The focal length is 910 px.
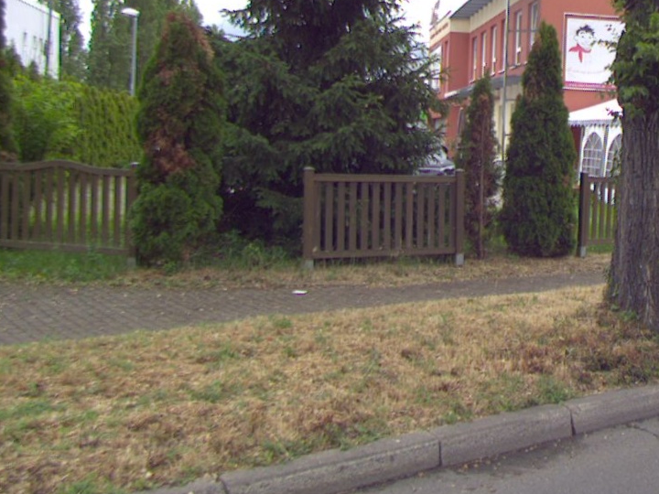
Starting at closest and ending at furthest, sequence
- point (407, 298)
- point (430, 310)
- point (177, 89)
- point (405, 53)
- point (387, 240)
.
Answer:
point (430, 310) → point (407, 298) → point (177, 89) → point (387, 240) → point (405, 53)

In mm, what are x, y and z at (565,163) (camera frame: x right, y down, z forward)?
(3039, -1027, 11417)

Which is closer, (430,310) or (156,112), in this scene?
(430,310)

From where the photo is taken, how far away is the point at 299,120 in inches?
438

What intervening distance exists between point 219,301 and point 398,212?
9.04 ft

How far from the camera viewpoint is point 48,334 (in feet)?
23.6

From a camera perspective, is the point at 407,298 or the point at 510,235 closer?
the point at 407,298

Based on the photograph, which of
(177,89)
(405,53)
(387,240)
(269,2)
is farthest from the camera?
(269,2)

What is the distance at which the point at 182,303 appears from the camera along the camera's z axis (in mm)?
8561

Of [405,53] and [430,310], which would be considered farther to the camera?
[405,53]

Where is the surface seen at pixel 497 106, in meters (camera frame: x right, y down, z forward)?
(2.12, -1.72, 11.32)

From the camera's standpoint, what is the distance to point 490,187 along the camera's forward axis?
455 inches

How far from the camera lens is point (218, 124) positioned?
32.9 ft

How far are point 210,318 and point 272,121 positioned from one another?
4.50m

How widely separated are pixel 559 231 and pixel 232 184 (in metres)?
4.12

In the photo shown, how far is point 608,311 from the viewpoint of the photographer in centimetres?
651

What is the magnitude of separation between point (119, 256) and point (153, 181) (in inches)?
33.5

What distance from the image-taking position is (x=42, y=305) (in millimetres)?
8417

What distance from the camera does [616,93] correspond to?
6051mm

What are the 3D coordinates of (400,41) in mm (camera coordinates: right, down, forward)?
(875, -2451, 11191)

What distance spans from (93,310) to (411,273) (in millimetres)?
3488

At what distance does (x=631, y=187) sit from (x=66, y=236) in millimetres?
7664

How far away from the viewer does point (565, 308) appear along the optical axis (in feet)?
22.9
